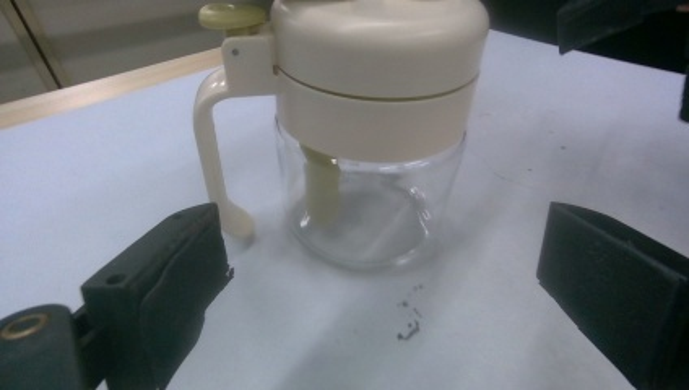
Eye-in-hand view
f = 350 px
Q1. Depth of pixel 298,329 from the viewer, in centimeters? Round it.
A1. Close to 16 centimeters.

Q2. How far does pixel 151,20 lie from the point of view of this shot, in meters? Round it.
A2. Estimated at 1.27 meters.

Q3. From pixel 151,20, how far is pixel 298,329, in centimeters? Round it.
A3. Roughly 147 centimeters.

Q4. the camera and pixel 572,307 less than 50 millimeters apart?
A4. No

